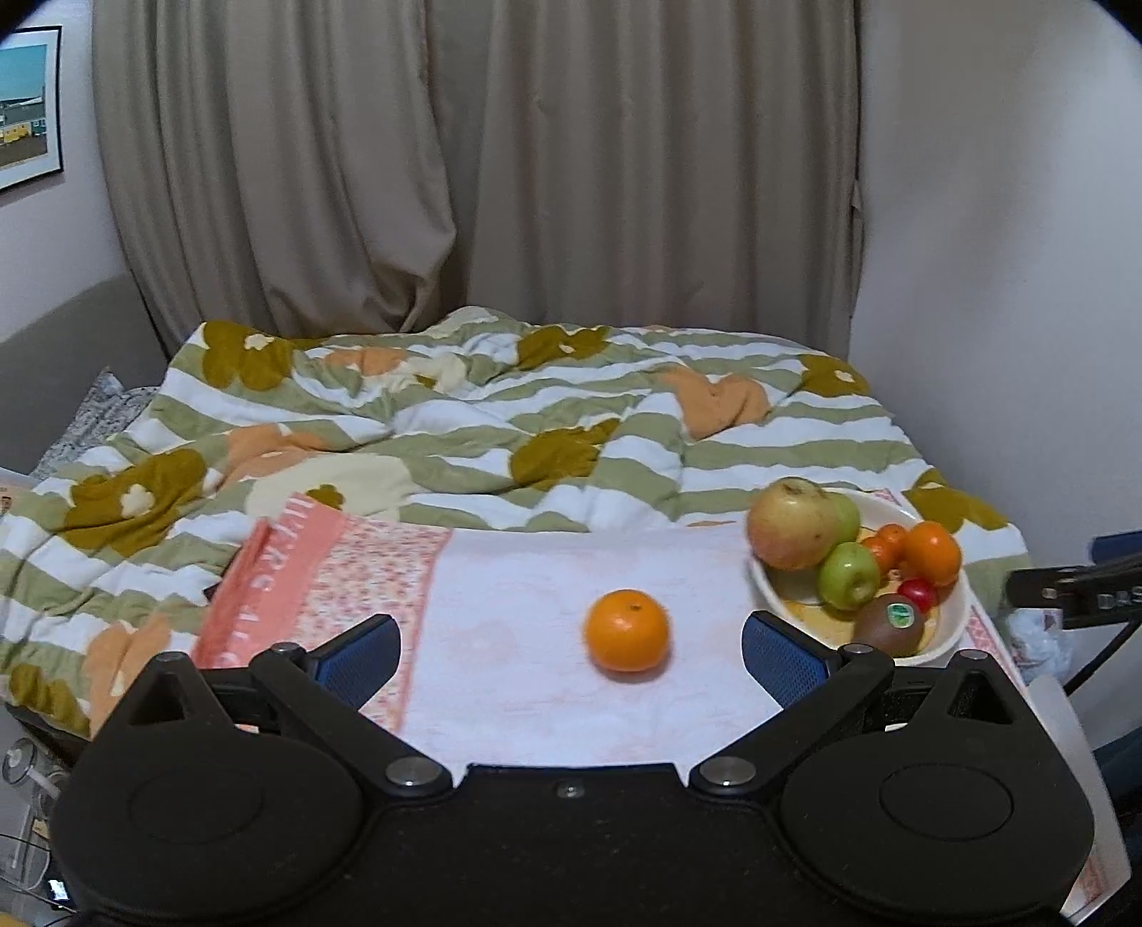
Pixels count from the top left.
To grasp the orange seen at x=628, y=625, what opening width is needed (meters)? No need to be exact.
approx. 0.06 meters
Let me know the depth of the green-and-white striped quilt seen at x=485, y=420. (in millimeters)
approx. 962 millimeters
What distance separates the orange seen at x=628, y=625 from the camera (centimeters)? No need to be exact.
approx. 34 centimeters
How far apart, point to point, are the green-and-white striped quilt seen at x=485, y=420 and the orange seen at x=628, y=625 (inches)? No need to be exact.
approx. 27 inches
